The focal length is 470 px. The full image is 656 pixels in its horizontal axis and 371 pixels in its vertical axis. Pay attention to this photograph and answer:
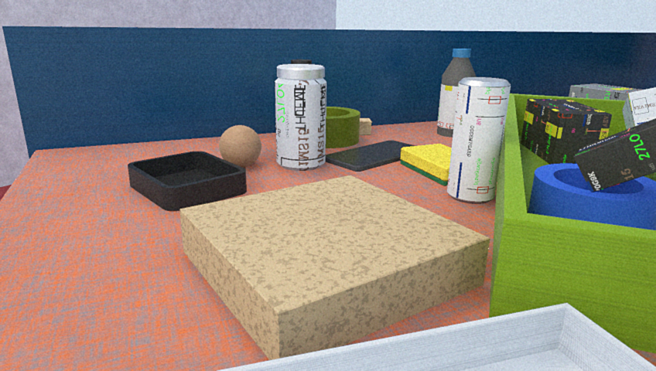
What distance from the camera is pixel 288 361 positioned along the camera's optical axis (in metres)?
0.23

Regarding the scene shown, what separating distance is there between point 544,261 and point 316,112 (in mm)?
372

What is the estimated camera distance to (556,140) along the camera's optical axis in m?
0.64

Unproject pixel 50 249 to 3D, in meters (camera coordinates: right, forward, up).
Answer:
(-0.240, 0.403, -0.055)

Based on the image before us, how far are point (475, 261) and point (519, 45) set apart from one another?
79.1 cm

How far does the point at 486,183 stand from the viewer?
1.670ft

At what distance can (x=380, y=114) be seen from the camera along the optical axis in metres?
0.91

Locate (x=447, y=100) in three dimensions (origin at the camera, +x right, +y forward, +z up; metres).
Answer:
(0.208, 0.811, 0.148)

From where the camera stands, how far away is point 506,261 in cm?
30.1

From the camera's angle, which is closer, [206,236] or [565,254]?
[565,254]

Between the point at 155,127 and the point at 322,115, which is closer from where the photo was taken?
the point at 322,115

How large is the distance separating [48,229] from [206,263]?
19.7 centimetres

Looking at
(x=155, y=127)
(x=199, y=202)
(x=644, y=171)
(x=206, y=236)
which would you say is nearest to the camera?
(x=206, y=236)

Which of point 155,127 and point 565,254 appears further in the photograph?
point 155,127

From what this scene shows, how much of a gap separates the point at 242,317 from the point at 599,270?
0.734ft

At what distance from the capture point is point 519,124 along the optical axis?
0.82 m

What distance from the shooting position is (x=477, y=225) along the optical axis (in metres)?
0.47

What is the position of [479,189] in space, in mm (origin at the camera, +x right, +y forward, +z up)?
(166, 510, -5)

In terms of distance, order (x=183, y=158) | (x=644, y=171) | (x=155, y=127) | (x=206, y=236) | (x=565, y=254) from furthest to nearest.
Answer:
(x=155, y=127) > (x=183, y=158) > (x=644, y=171) > (x=206, y=236) > (x=565, y=254)

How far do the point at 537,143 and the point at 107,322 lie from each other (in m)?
0.63

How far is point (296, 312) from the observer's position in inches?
10.18

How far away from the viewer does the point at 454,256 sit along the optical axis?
0.33 m

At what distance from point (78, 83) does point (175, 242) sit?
422mm
